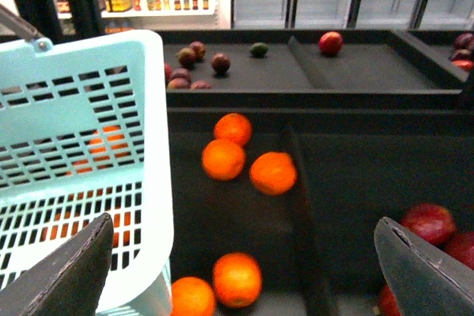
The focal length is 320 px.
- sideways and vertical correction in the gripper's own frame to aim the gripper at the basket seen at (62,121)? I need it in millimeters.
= left by 200, then down by 91
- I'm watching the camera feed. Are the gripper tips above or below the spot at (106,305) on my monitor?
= above
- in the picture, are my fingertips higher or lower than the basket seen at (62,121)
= lower
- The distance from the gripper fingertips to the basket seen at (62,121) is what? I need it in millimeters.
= 359
